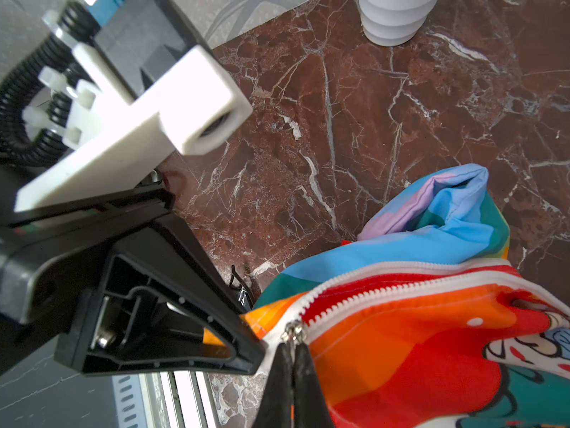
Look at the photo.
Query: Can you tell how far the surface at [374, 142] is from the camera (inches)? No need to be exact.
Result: 14
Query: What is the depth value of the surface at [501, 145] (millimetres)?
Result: 323
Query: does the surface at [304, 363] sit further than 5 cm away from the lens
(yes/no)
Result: yes
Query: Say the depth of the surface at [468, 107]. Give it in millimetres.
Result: 344
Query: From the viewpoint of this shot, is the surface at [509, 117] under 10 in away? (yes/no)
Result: no
